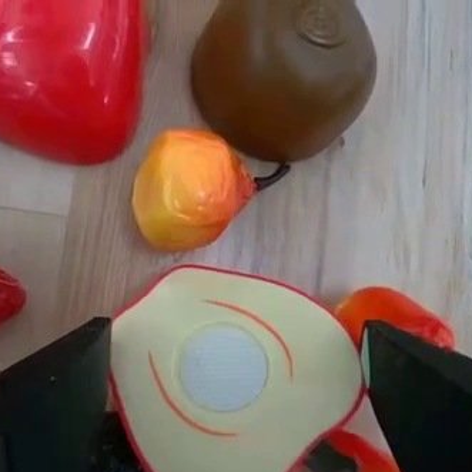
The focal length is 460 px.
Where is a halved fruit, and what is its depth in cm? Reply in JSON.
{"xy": [237, 370], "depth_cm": 10.2}
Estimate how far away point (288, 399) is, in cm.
10.0
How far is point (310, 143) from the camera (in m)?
0.133
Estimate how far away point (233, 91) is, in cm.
12.3
